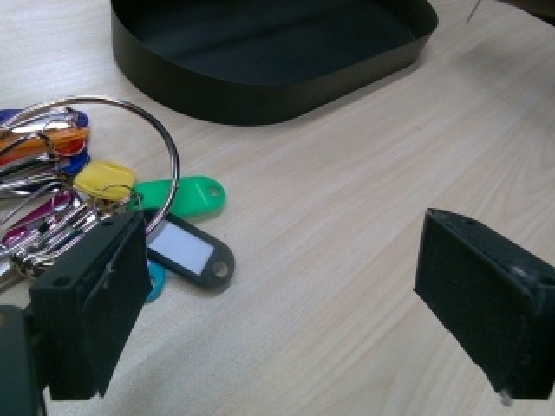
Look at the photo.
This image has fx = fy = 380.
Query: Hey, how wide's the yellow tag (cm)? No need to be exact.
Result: 2 cm.
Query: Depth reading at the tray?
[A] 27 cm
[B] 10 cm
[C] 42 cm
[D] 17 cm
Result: A
